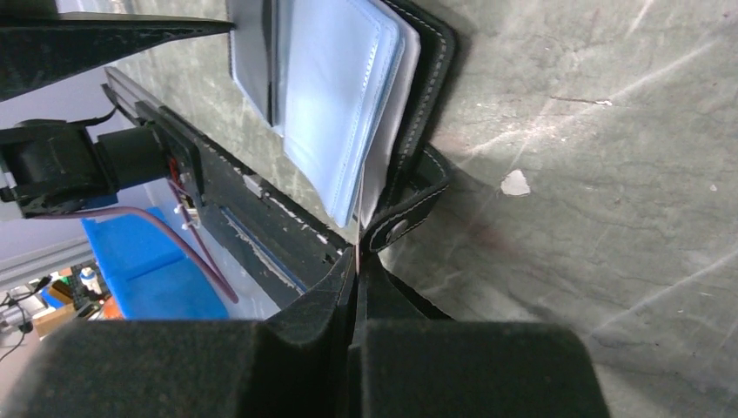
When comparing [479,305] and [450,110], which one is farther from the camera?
[479,305]

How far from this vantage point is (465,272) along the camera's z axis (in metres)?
0.150

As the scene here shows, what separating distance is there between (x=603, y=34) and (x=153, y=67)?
0.438m

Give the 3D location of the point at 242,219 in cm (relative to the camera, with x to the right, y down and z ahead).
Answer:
(-12.1, 1.1, 34.3)

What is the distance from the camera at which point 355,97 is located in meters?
0.140

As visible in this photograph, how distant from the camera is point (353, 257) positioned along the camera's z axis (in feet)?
0.424

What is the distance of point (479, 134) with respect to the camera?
4.84 inches

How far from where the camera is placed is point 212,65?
0.897 ft

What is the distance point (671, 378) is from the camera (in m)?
0.103

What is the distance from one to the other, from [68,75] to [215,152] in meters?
0.194

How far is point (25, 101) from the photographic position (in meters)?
0.561

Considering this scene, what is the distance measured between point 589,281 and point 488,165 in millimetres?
46

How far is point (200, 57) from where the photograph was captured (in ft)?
0.941

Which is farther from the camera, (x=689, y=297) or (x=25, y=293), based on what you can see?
(x=25, y=293)

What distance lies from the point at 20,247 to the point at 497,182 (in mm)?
805

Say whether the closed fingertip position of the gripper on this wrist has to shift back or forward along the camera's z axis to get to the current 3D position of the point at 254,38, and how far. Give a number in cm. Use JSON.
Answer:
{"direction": "forward", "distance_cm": 4.2}

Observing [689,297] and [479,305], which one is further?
[479,305]

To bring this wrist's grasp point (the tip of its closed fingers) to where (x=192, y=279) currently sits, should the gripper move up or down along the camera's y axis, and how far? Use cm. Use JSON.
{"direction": "down", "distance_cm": 9.1}

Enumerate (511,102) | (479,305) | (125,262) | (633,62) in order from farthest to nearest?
1. (125,262)
2. (479,305)
3. (511,102)
4. (633,62)

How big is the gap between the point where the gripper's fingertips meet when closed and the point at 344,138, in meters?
0.048

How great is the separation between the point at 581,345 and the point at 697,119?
0.076 metres

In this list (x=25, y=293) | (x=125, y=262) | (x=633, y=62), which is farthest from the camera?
(x=25, y=293)

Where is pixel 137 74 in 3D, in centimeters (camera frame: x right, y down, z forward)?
(-29.7, -16.6, 46.6)

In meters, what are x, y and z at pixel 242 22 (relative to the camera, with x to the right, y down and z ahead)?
(-0.071, -0.098, 0.198)

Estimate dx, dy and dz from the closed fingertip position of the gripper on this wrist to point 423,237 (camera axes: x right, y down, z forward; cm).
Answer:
(2.6, -0.6, 1.3)

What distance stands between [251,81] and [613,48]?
17.9cm

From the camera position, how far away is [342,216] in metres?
0.173
